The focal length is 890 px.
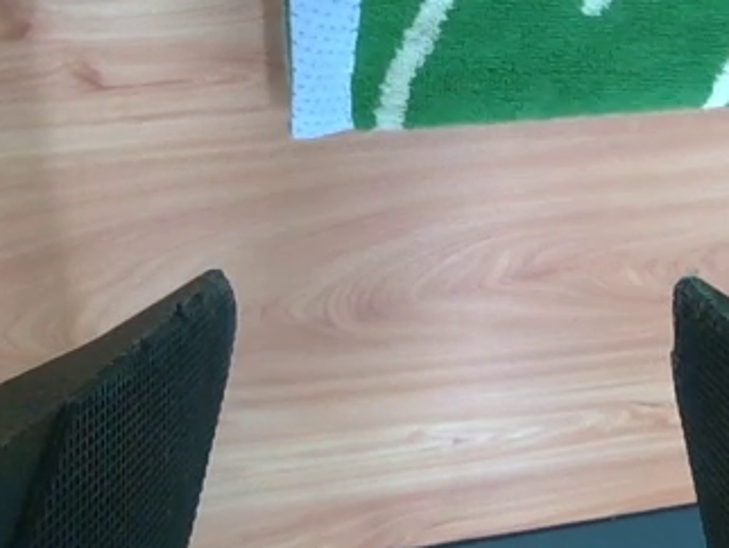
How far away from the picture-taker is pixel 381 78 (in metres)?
0.215

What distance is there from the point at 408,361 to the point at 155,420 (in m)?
0.201

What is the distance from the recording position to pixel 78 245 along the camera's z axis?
0.254 metres

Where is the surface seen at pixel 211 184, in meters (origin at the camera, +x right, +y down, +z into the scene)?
(-0.041, -0.025, 0.244)

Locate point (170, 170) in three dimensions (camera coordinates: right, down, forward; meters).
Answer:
(-0.051, -0.028, 0.238)

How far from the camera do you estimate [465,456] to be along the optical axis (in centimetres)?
36.1

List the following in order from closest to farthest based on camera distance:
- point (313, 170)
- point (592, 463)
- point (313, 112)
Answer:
1. point (313, 112)
2. point (313, 170)
3. point (592, 463)

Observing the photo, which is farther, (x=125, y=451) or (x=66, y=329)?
(x=66, y=329)

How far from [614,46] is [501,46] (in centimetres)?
3.0

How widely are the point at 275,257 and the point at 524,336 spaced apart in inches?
3.82

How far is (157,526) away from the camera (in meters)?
0.119

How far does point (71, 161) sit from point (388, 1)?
93mm

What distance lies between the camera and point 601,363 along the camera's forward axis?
0.328 metres

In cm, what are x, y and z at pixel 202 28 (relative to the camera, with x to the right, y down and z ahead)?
(-3.8, -5.8, 20.9)

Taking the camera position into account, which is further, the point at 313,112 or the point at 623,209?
the point at 623,209

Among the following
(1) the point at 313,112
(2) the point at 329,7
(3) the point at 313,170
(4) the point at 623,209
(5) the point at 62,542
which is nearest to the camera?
(5) the point at 62,542

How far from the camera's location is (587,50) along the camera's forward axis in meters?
0.217

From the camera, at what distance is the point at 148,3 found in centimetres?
20.2

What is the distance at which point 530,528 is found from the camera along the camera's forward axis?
415mm

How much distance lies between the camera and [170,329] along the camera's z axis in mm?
119

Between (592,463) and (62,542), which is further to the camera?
(592,463)

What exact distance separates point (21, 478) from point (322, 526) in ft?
1.034

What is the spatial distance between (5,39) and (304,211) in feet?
0.293
